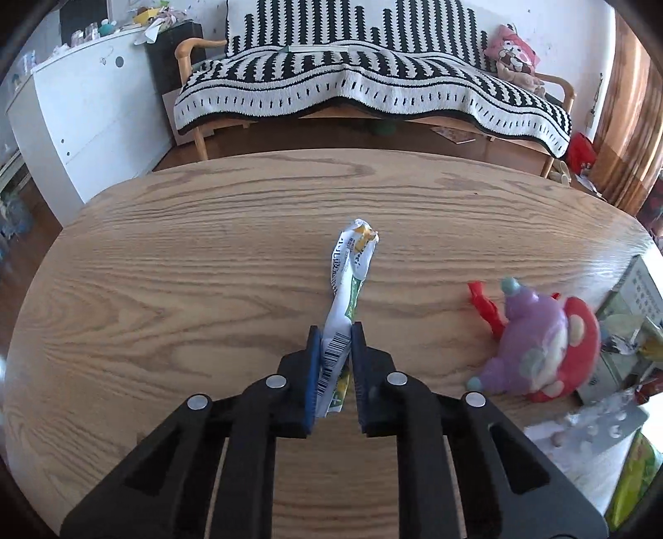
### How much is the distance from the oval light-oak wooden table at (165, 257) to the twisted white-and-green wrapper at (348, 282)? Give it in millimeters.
The Euclidean distance from the oval light-oak wooden table at (165, 257) to the twisted white-and-green wrapper at (348, 282) measures 144 millimeters.

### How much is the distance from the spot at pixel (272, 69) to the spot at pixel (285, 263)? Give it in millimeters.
The Euclidean distance from the spot at pixel (272, 69) to the spot at pixel (285, 263) measures 799 millimeters.

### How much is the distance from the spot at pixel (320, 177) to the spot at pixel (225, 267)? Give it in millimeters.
The Euclidean distance from the spot at pixel (320, 177) to the spot at pixel (225, 267) measures 118 millimeters.

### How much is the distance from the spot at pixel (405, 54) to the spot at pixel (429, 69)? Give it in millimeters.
The Euclidean distance from the spot at pixel (405, 54) to the spot at pixel (429, 69) measures 378 millimeters.

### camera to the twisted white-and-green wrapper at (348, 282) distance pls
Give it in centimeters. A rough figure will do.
The twisted white-and-green wrapper at (348, 282) lies at roughly 13 centimeters from the camera.

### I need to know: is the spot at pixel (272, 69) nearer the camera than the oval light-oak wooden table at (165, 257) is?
no

